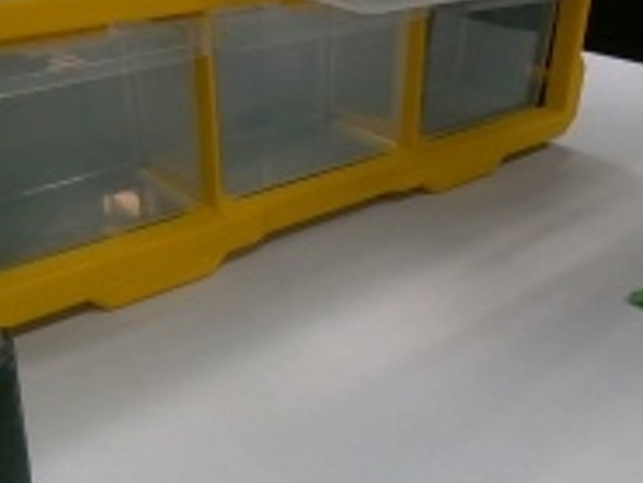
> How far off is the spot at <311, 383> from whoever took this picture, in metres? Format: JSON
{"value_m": 0.261}
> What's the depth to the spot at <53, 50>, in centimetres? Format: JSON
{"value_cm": 25.7}
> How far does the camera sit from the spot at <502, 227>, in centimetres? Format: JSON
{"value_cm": 37.5}
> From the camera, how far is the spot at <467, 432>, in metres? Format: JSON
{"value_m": 0.240}
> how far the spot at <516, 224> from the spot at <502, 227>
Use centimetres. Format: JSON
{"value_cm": 1.0}
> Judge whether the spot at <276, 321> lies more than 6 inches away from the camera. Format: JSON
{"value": true}
